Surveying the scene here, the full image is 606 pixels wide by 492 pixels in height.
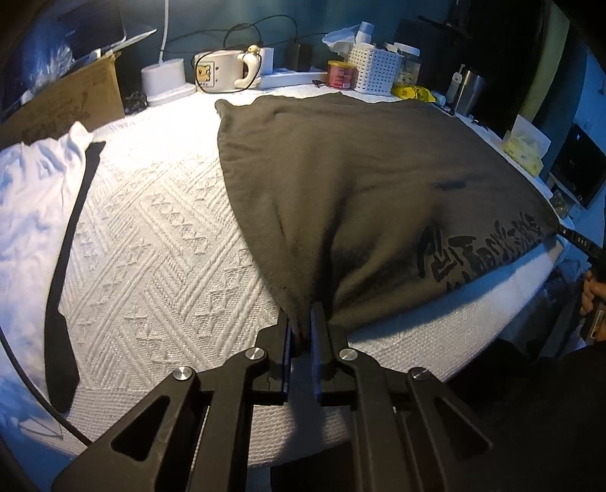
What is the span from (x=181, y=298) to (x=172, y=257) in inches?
1.25

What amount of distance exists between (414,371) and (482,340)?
0.119 metres

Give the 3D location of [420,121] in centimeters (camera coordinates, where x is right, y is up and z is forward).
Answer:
(20.4, 21.9, 31.3)

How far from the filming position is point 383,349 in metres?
0.120

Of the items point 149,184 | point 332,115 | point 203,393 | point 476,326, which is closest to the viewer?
point 203,393

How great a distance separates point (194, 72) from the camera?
0.310m

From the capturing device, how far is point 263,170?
187mm

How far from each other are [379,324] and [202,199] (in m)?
0.158

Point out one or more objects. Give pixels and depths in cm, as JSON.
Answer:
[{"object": "white bumpy woven tablecloth", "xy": [159, 242], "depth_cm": 14.3}]

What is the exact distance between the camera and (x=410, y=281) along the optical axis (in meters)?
0.140

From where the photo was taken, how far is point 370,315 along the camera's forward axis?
12.7 centimetres

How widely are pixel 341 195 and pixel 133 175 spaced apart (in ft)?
0.665

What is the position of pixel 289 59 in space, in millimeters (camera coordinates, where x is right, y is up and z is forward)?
(-25, 404, 371)

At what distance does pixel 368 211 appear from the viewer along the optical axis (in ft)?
0.538

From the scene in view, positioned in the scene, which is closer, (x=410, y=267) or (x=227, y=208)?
(x=410, y=267)

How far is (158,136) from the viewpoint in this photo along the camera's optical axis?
0.745 feet

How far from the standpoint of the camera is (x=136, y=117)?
26.4cm

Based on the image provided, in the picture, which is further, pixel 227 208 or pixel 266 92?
pixel 266 92
